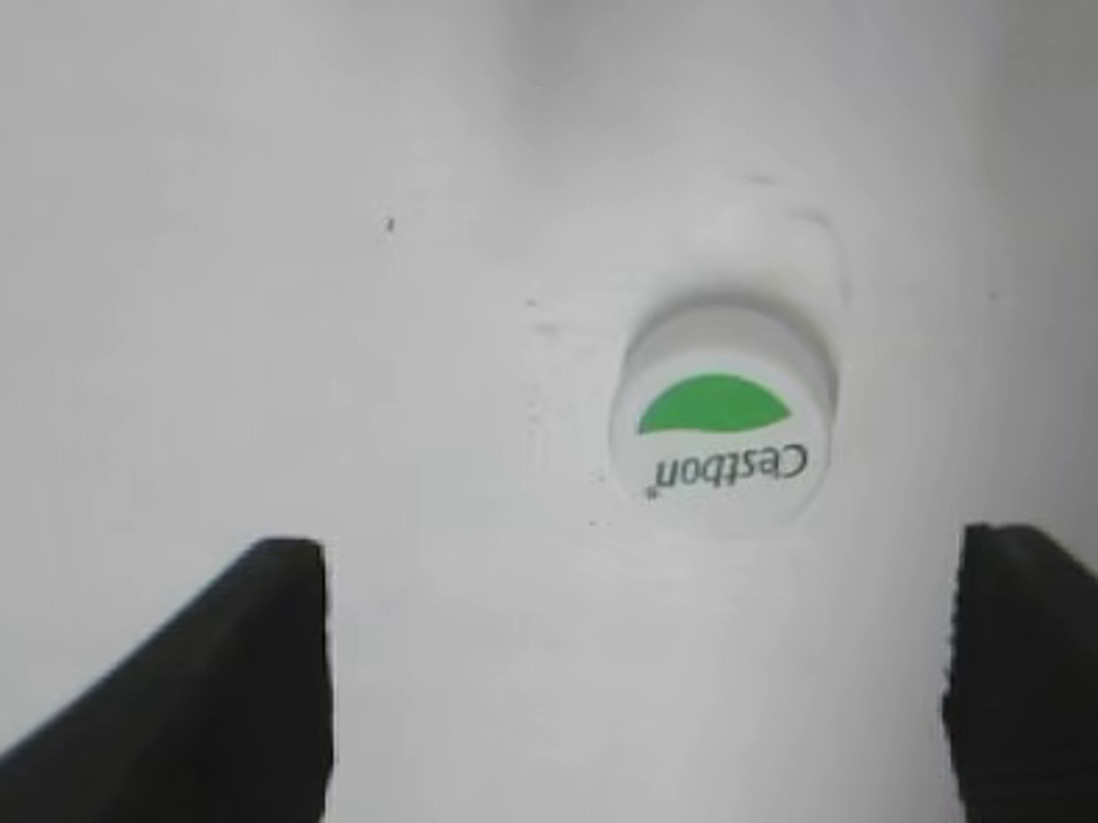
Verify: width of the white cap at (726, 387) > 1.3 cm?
Yes.
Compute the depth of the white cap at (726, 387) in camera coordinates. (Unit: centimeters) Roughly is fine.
18 cm.
